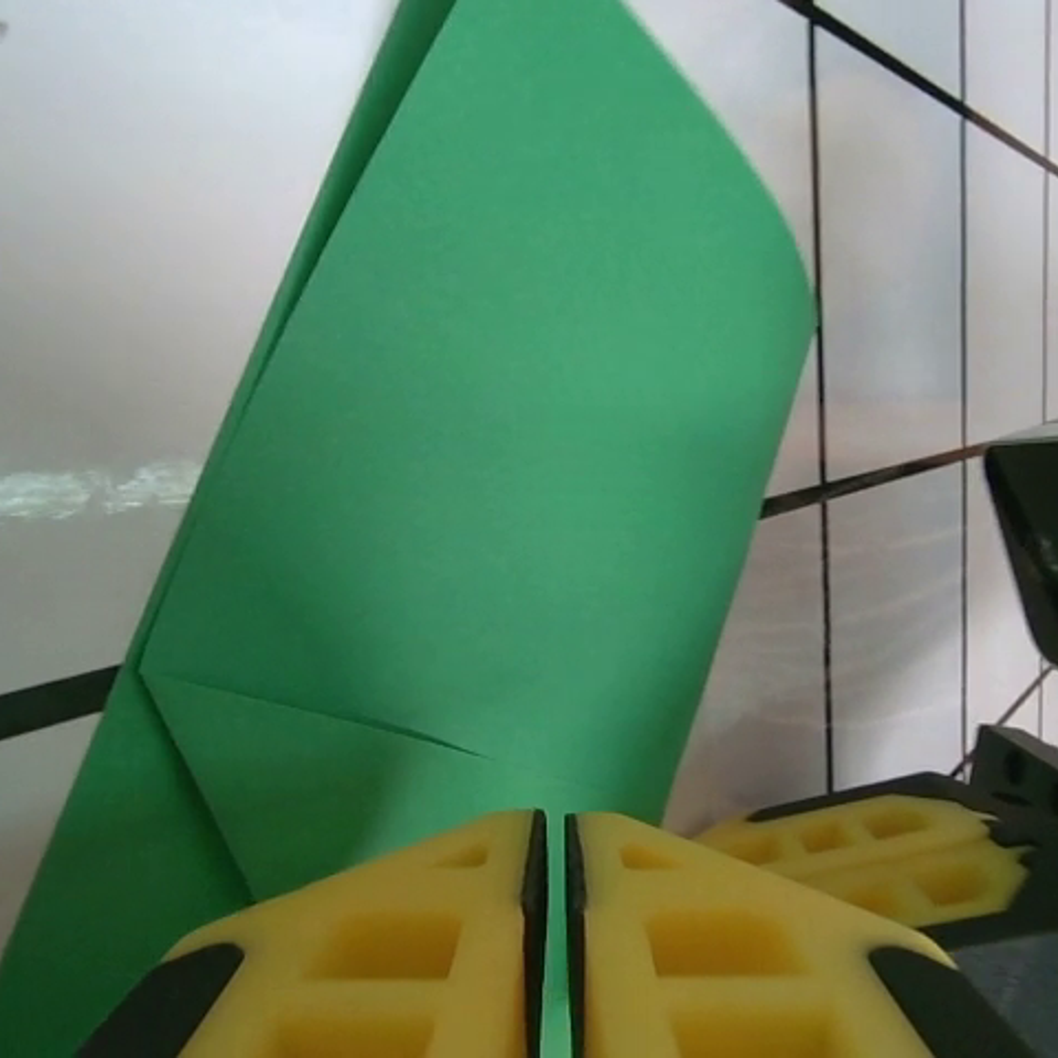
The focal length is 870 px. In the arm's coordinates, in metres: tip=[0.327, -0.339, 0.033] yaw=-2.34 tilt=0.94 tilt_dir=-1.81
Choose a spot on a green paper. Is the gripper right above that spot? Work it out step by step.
Green paper: at (439, 607)
Where the gripper would land: (411, 802)
Offset right in the image ~ 0.005 m
Offset up in the image ~ 0.024 m
Image right, in the arm's axes = (cos(yaw), sin(yaw)) = (cos(-2.34), sin(-2.34)) = (-0.696, -0.718)
Image up, in the arm's axes = (-sin(yaw), cos(yaw)) = (0.718, -0.696)
Move = offset right * image right + offset up * image up = 0.005 * (-0.696, -0.718) + 0.024 * (0.718, -0.696) = (0.014, -0.020) m
Target = tip + move = (0.327, -0.339) + (0.014, -0.020) = (0.341, -0.359) m
Distance to move = sqrt(0.014**2 + (-0.020)**2) = 0.024 m
Lined up (within 0.02 m)? 0.024 >= 0.02, so no
